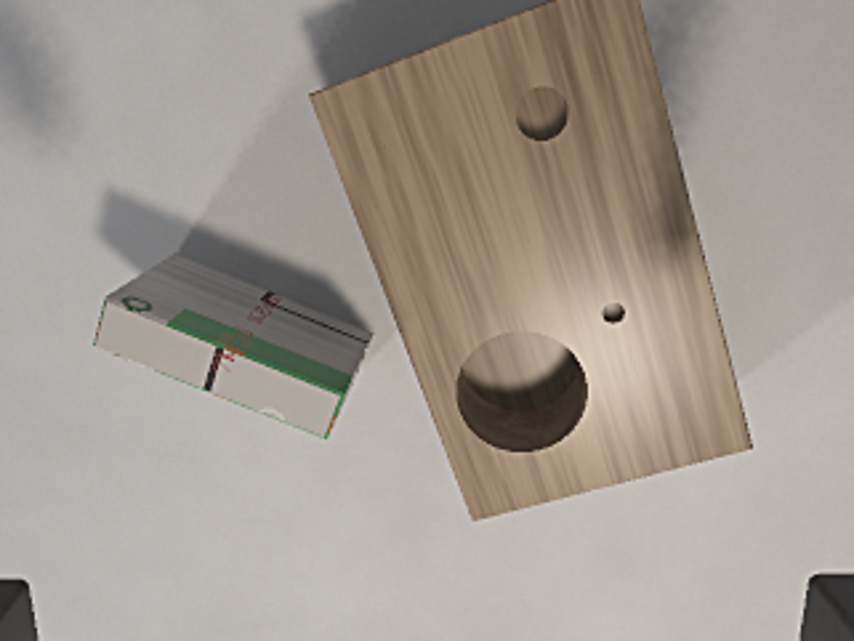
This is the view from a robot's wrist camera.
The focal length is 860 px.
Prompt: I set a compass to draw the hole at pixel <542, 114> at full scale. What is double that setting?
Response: 11 millimetres

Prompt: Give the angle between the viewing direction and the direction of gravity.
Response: 18°

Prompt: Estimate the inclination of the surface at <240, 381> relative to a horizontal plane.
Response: 0°

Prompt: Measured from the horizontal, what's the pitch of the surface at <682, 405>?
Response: 0°

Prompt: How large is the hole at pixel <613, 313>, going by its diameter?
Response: 5 millimetres

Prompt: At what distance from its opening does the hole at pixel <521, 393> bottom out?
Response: 25 millimetres

